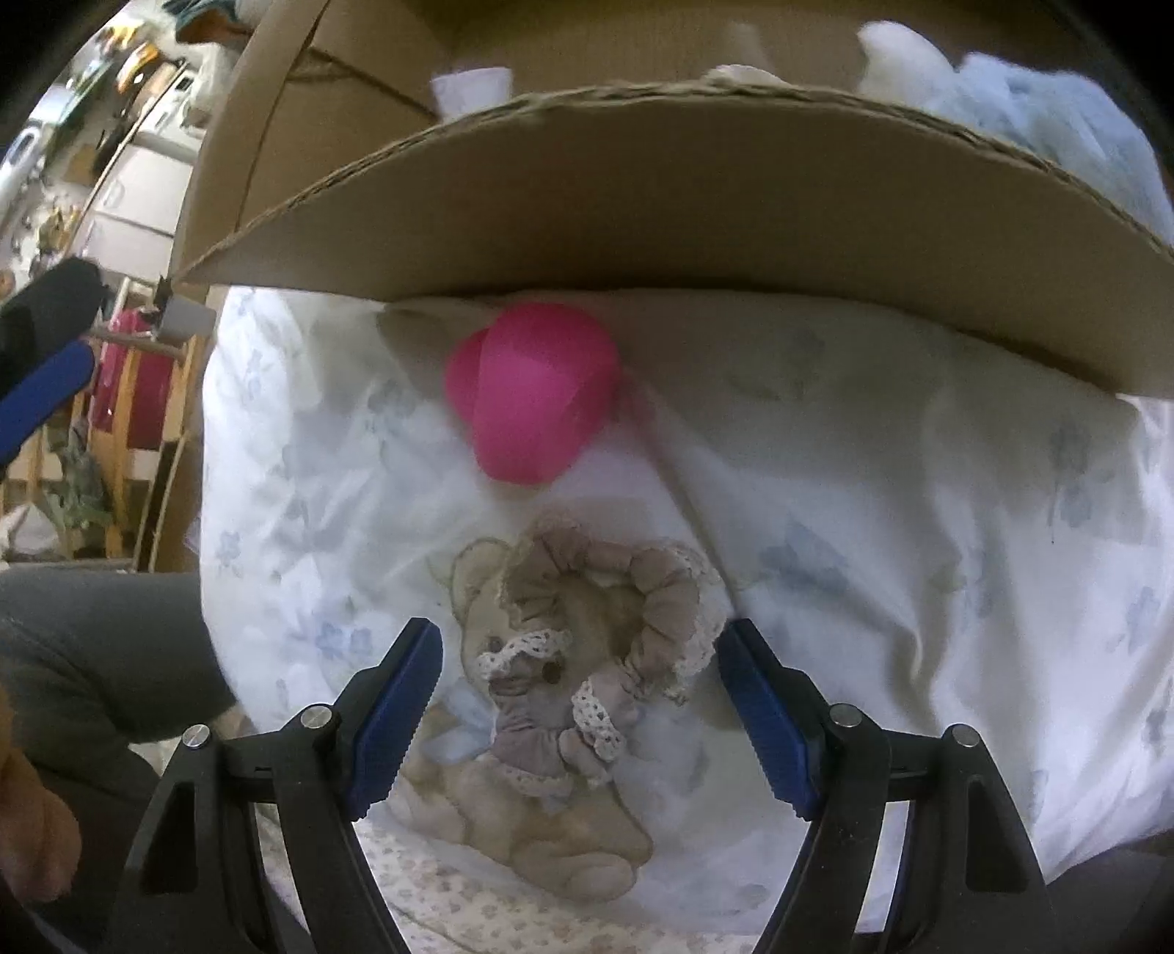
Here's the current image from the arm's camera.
Question: Tell me the width of the pink soft ball in the real world. Round it.
Answer: Probably around 0.04 metres.

Question: Depth to the printed teddy bear, please. Round it.
Answer: Its depth is about 0.12 metres.

Question: What is the depth value of the pink soft ball? Round it.
Answer: Depth: 0.09 metres.

Question: How far would I have to move to get from the printed teddy bear at (529, 830) to the cardboard box at (661, 206) in a straight line? Round it.
Answer: Somewhere around 0.17 metres.

